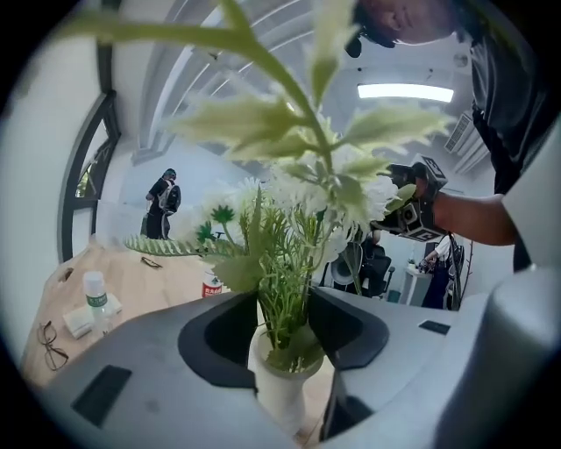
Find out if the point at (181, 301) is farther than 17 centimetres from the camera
yep
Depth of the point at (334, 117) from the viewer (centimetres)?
207.0
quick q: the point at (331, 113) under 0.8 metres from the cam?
nope
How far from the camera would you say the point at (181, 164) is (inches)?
86.6
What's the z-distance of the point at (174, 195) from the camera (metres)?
1.670
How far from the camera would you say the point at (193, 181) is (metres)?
2.440
